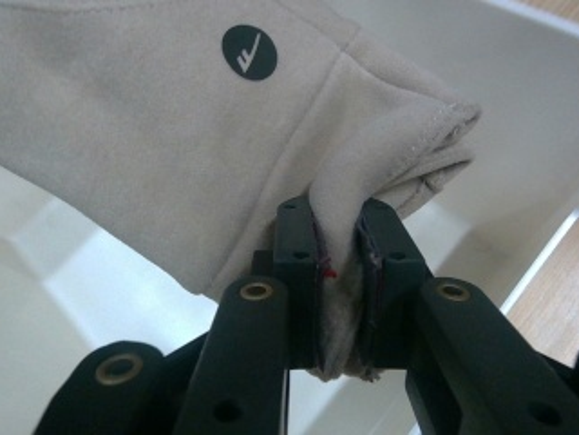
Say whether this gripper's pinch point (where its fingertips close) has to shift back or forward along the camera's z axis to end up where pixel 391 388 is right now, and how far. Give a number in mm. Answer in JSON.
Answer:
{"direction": "forward", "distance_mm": 89}

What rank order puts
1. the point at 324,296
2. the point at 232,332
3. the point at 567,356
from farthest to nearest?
the point at 567,356 → the point at 324,296 → the point at 232,332

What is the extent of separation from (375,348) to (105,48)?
117mm

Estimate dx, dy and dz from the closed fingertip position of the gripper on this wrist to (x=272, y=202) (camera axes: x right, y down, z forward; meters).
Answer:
(-0.016, -0.012, 0.002)

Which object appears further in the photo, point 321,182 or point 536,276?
point 536,276

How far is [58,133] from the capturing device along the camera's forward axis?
0.120 metres

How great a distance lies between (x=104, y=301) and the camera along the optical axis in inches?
10.22

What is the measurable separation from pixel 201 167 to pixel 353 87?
0.054 m

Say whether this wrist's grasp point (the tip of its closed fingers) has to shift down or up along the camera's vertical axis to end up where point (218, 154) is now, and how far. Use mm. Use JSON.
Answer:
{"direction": "up", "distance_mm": 27}

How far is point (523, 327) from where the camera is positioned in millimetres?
206

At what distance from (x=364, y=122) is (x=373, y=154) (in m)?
0.020

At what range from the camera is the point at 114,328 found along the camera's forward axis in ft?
0.822

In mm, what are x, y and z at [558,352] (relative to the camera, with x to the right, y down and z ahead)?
(138, 69, 198)

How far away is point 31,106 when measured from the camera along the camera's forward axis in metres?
0.120

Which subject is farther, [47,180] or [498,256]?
[498,256]

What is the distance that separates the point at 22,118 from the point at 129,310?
0.162 metres

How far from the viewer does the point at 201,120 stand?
0.405 ft

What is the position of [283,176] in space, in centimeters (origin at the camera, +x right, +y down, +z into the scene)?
(-0.2, -1.2, 11.7)

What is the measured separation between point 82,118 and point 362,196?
0.290 feet

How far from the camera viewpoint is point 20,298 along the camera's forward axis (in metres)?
0.237

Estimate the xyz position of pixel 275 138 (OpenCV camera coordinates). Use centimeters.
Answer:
(-0.4, -2.4, 12.0)

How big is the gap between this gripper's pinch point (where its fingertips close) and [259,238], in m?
0.020

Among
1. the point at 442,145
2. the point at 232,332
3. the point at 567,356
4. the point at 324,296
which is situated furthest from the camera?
the point at 567,356

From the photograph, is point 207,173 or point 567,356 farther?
point 567,356

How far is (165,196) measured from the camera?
118mm

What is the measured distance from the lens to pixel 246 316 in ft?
0.214
